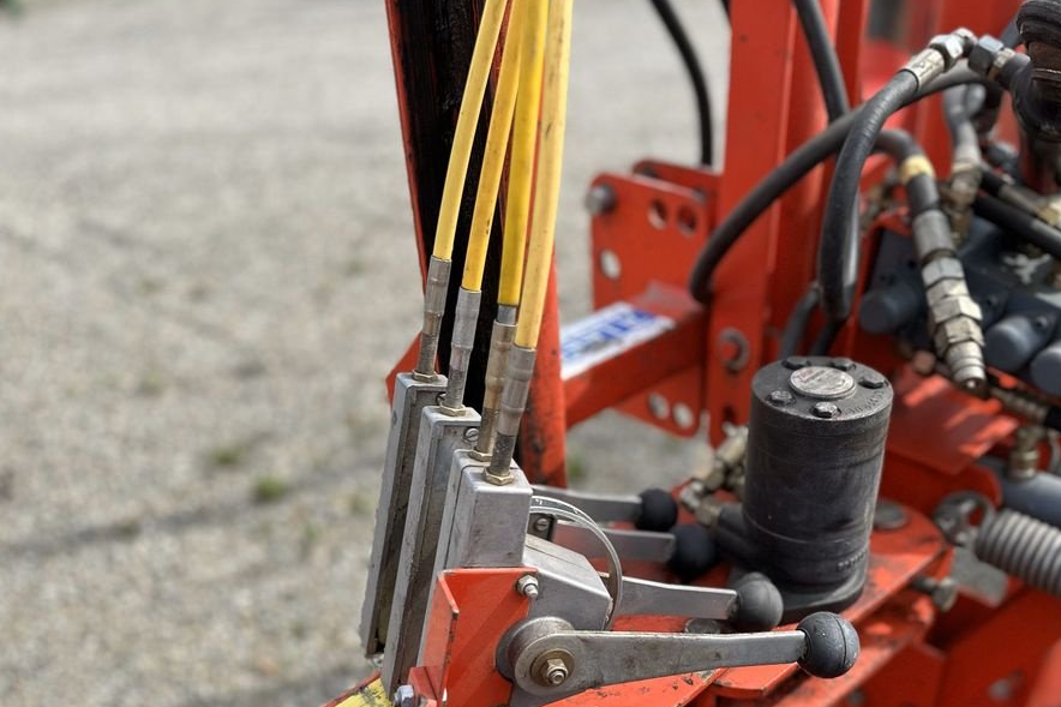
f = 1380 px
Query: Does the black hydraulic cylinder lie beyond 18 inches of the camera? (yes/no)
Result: yes
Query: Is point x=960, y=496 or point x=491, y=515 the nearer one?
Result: point x=491, y=515
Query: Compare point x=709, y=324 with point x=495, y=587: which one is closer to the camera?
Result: point x=495, y=587
